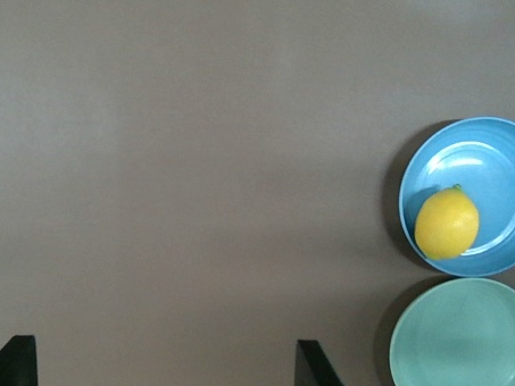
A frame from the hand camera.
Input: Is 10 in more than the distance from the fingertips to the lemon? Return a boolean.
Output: False
